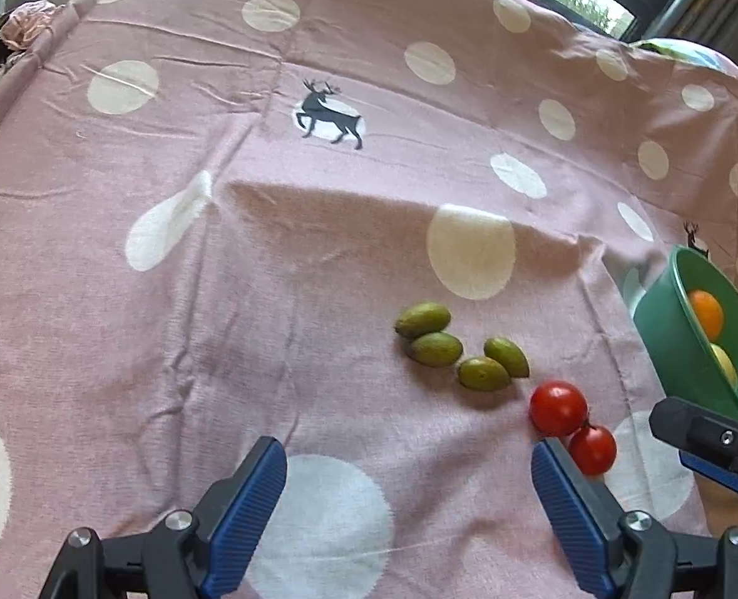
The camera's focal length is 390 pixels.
- Compute the depth of the spot at pixel (216, 499) in camera coordinates.
- 7.9 cm
- does the spot at pixel (564, 104) sit further than 90 cm away from the lens
Return a boolean.
- false
- Work out how far the spot at pixel (126, 480) is from the spot at pixel (588, 384).
- 24.8 cm
- Tell me the distance from the viewpoint to the spot at pixel (588, 384).
- 20.8 cm
- the spot at pixel (156, 247) further than 10 cm from cam
Return a boolean.
- true
